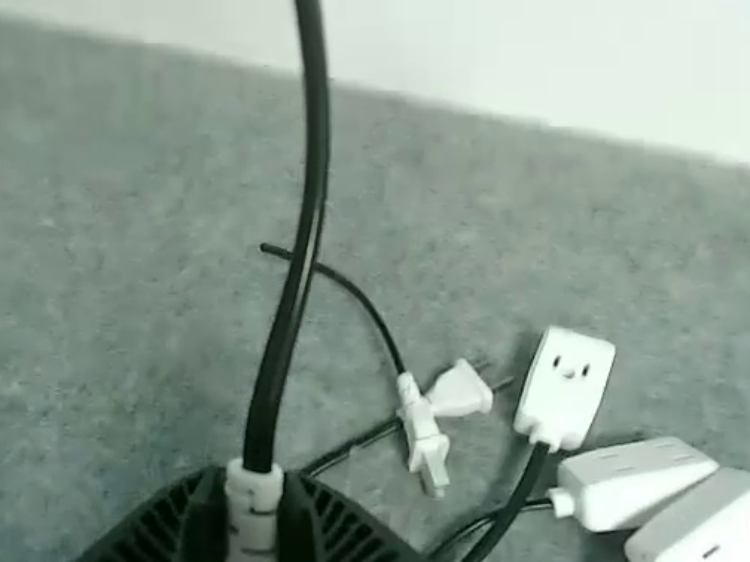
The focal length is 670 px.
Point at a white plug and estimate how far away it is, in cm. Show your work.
Location: (612, 486)
Opposite edges: (550, 500), (714, 470)
Span in pixels = √((714 - 550)² + (500 - 470)²) = 167 px
True span ≈ 6.0 cm
Distance = focal length · true span / span in pixels = 670 · 6.0 / 167 = 24.1 cm
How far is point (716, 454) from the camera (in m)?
0.273
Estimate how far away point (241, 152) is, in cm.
42.3
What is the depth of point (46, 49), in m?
0.521
